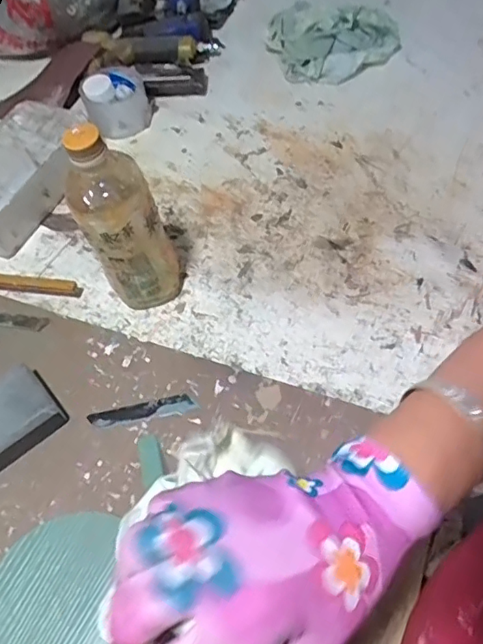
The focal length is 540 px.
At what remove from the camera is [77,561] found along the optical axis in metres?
0.419

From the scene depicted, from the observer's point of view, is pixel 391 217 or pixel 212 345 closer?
pixel 212 345

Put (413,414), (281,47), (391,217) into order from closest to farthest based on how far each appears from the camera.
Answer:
(413,414) < (391,217) < (281,47)

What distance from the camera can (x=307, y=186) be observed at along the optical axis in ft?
2.168

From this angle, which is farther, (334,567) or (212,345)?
(212,345)

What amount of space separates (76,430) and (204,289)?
0.652 feet

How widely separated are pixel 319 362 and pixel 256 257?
151 mm

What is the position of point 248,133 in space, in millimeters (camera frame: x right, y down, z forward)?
(10, -254, 729)

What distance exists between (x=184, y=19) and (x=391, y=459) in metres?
0.793

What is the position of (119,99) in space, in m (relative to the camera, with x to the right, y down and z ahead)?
(-0.158, -0.291, 0.712)

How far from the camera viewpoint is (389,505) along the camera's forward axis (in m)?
0.243

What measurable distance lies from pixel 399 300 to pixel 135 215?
27.7 centimetres

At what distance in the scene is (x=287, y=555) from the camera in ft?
0.686

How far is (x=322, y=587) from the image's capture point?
207mm

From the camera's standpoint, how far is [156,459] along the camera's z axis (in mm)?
333

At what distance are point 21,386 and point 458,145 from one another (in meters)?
0.579

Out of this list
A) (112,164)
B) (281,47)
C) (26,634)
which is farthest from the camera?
(281,47)

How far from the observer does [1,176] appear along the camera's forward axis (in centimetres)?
61.3

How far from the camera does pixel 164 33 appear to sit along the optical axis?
33.05 inches

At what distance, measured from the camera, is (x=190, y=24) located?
0.831m

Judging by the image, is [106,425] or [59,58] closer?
[106,425]

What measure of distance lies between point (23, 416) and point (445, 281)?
434 mm

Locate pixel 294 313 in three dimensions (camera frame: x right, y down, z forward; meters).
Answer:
(0.055, -0.009, 0.554)
